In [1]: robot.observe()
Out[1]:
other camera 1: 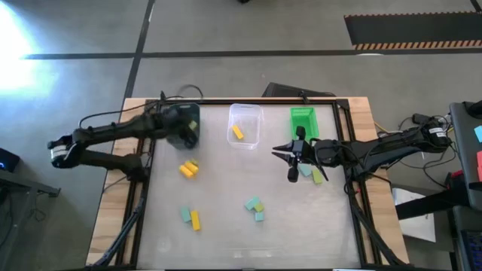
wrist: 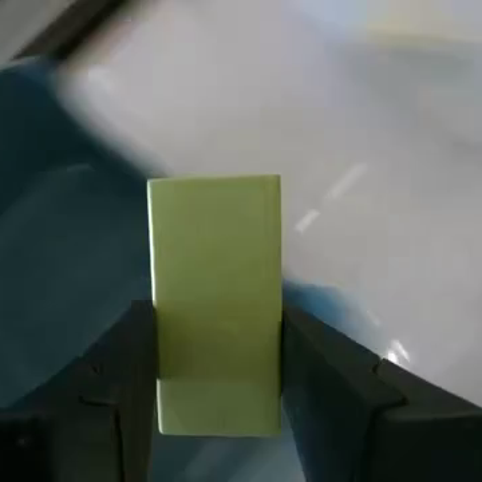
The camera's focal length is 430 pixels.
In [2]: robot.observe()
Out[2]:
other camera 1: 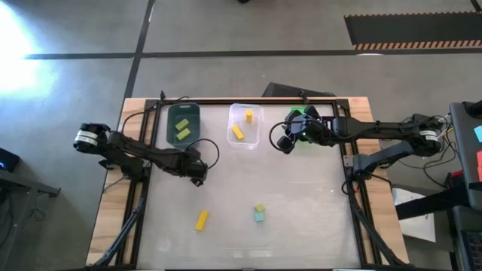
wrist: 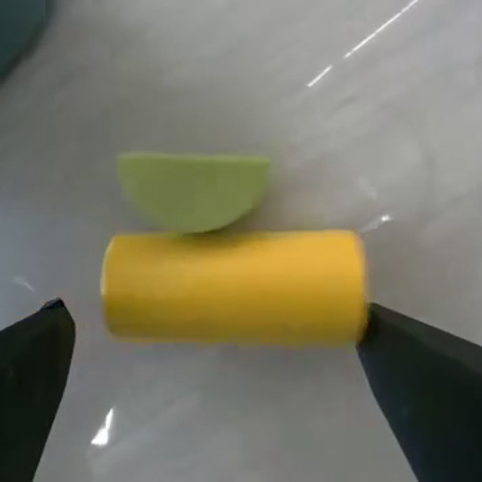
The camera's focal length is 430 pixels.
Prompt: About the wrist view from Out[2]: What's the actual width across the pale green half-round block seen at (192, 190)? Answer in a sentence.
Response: The physical width of the pale green half-round block seen at (192, 190) comes out to 1.9 centimetres.

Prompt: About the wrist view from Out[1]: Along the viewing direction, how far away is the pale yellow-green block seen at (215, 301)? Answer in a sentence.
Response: The pale yellow-green block seen at (215, 301) has a depth from the camera of 10.4 centimetres.

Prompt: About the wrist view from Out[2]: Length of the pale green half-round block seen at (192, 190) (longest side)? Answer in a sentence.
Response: In the real world, the longest dimension of the pale green half-round block seen at (192, 190) is about 3.5 centimetres.

